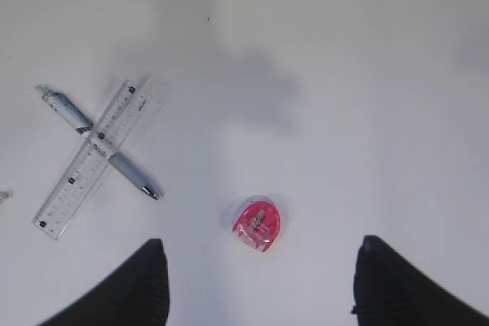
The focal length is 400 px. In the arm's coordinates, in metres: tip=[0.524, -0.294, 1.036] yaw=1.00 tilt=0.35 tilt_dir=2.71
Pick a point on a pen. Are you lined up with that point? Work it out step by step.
Pen: at (59, 102)
Where the gripper would land: (267, 170)
Gap right in the image ~ -0.188 m
Gap up in the image ~ 0.062 m
Image right, in the arm's axes = (cos(yaw), sin(yaw)) = (cos(1.00), sin(1.00)) = (0.540, 0.841)
Image up, in the arm's axes = (-sin(yaw), cos(yaw)) = (-0.841, 0.540)
Move = gap right * image right + gap up * image up = -0.188 * (0.540, 0.841) + 0.062 * (-0.841, 0.540) = (-0.154, -0.125) m
New position = tip + move = (0.524, -0.294) + (-0.154, -0.125) = (0.370, -0.419) m
Length of the move = sqrt((-0.154)**2 + (-0.125)**2) = 0.198 m
Lined up (within 0.02 m)? 0.198 >= 0.02, so no
